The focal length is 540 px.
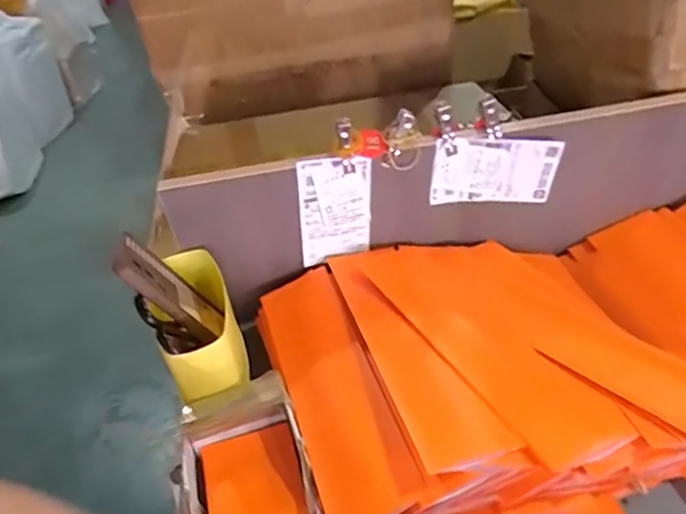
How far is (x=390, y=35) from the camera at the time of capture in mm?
898

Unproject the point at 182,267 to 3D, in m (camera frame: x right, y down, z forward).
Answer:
(-0.174, 0.011, 0.584)

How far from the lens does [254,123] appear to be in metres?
0.908

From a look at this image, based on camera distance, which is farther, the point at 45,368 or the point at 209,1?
the point at 45,368

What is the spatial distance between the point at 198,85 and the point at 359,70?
28.0cm

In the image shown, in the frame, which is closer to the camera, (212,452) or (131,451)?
(212,452)

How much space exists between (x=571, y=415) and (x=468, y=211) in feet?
0.802

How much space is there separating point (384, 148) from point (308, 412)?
0.266 m

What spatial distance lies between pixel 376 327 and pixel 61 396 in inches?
58.40

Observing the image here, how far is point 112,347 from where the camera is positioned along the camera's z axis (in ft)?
5.704

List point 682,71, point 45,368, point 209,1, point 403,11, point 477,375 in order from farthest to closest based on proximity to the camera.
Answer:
1. point 45,368
2. point 403,11
3. point 209,1
4. point 682,71
5. point 477,375

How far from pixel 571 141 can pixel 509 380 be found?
0.874ft

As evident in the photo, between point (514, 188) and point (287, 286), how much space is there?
270 millimetres

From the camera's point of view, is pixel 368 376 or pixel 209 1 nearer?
pixel 368 376

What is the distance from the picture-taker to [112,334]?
1.755m

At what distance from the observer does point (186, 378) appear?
47.9cm

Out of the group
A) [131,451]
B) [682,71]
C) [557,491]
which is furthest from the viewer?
[131,451]

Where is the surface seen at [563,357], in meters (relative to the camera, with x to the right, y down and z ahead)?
(0.202, 0.092, 0.487)

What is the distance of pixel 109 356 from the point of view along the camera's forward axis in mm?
1730

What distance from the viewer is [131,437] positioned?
4.343 ft

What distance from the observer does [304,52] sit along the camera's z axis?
35.31 inches

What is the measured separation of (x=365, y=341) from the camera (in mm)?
500

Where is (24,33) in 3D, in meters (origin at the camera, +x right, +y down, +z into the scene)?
(-1.430, -1.002, 2.423)
